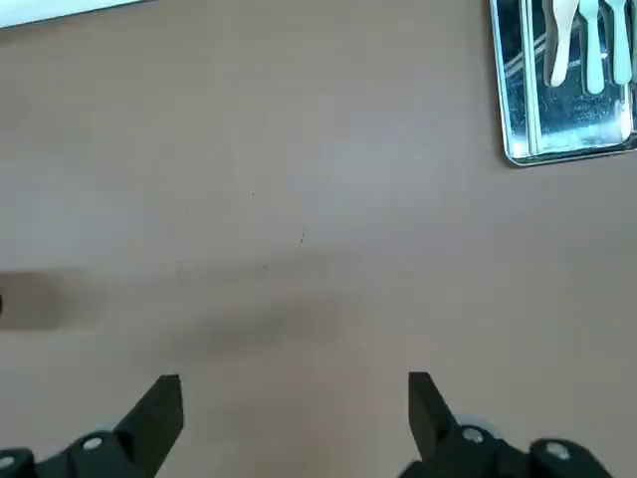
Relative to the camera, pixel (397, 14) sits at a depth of 0.55 m.
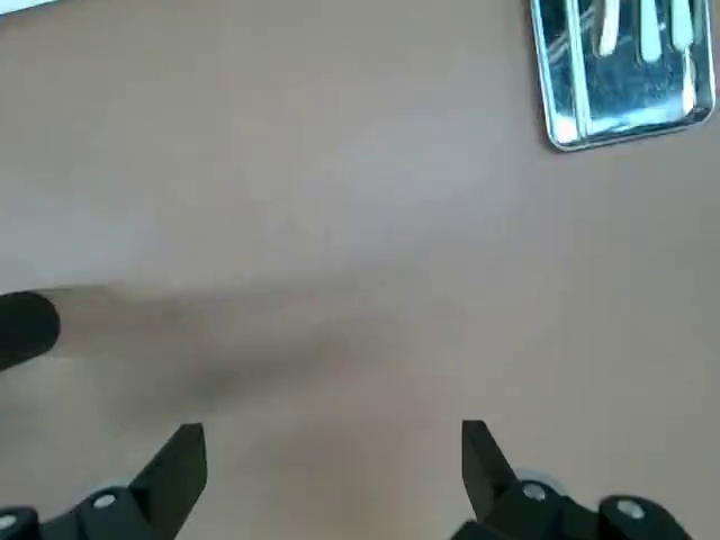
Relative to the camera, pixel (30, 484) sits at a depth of 0.64 m.
